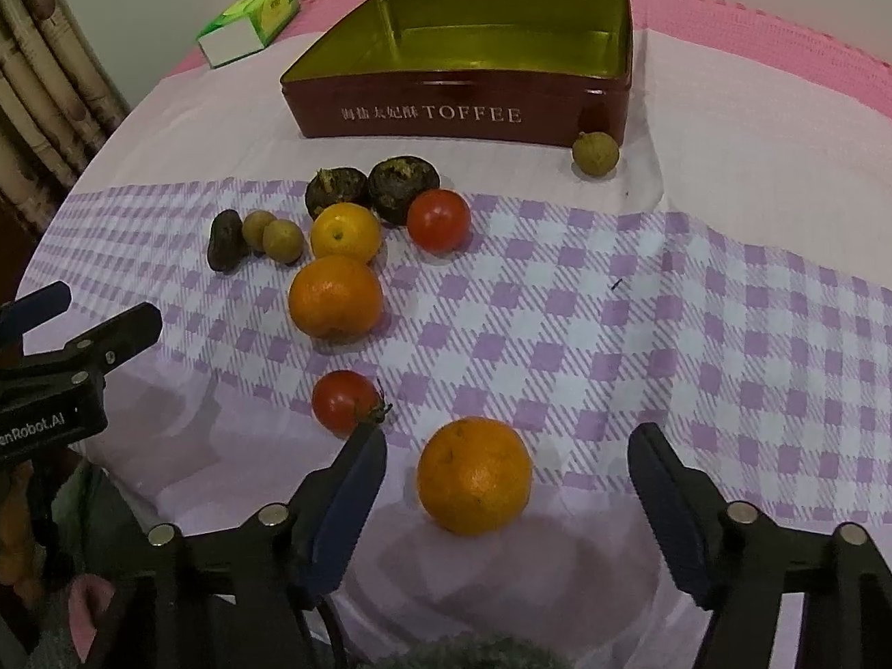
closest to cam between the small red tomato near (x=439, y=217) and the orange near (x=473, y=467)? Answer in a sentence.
Of the small red tomato near (x=439, y=217) and the orange near (x=473, y=467), the lower depth value goes to the orange.

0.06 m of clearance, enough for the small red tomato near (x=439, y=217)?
yes

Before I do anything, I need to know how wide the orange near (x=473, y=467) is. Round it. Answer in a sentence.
Measured across, the orange near (x=473, y=467) comes to 0.04 m.

